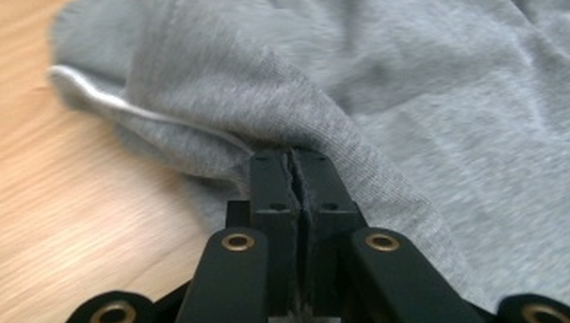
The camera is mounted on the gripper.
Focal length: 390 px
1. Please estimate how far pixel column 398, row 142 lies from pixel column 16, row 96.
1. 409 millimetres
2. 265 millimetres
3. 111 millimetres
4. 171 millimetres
4. 171 millimetres
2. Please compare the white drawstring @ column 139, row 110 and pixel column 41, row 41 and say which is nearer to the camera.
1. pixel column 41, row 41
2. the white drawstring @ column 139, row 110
2. the white drawstring @ column 139, row 110
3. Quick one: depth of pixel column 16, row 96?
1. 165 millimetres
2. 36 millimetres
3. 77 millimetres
1. 165 millimetres
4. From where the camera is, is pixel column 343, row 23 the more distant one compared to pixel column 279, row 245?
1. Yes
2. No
1. Yes
